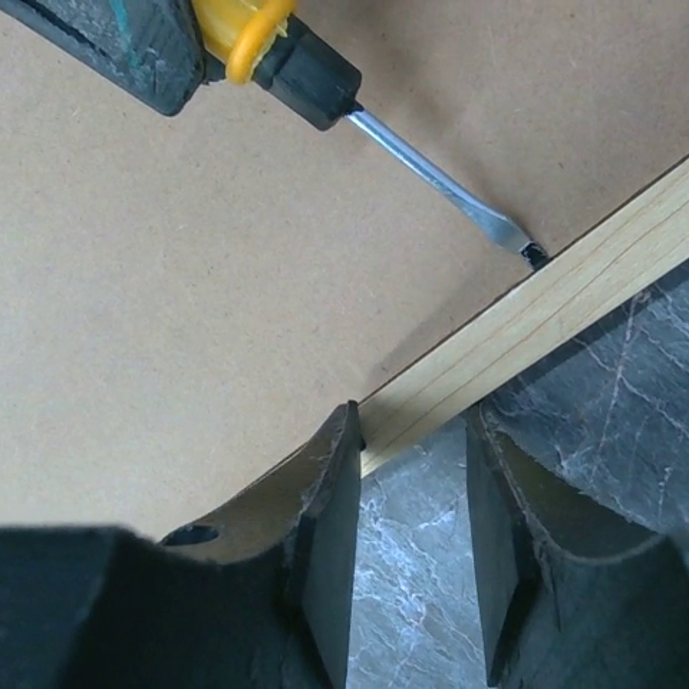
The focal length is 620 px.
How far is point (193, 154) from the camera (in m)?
0.16
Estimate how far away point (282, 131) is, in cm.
15.3
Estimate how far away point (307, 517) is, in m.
0.08
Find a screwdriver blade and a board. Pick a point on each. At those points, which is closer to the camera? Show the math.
Screwdriver blade: pixel (495, 226), depth ~ 13.5 cm
Board: pixel (124, 283), depth ~ 18.4 cm
Depths: 13.5 < 18.4
Closer to the camera: screwdriver blade
